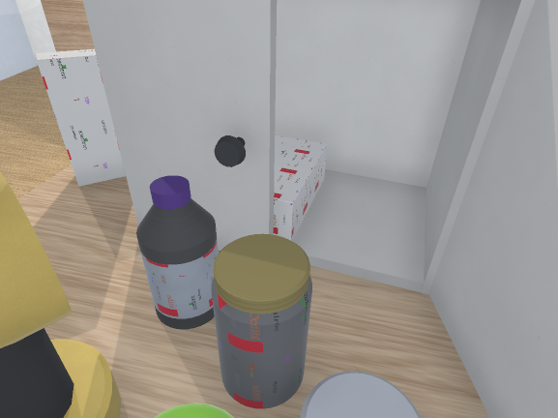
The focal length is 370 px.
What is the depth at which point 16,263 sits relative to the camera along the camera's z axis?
16.9 cm

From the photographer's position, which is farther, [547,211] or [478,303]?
[478,303]

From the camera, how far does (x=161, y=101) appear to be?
0.348 m

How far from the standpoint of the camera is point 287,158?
0.479 meters

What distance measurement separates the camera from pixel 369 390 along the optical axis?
0.857 ft

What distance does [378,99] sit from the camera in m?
0.495

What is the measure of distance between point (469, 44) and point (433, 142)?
0.421ft

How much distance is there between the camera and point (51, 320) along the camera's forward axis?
19.8 centimetres

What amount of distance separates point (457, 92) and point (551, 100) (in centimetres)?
22.5

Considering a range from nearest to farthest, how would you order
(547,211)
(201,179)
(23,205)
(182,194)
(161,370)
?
1. (547,211)
2. (182,194)
3. (161,370)
4. (201,179)
5. (23,205)

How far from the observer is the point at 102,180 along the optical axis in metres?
0.559

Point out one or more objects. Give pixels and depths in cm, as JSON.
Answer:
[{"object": "box", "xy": [82, 114], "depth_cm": 50.1}, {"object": "bottle", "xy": [178, 253], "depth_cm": 29.3}, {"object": "jar", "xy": [262, 317], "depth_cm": 22.4}]

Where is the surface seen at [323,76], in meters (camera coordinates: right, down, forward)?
(0.061, -0.180, 0.504)

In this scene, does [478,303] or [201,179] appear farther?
[201,179]

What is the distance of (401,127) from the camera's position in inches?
19.87

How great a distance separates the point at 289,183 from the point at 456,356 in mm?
240

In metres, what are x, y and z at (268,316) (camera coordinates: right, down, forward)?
(-0.006, 0.065, 0.224)

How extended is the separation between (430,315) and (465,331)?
5.1 centimetres
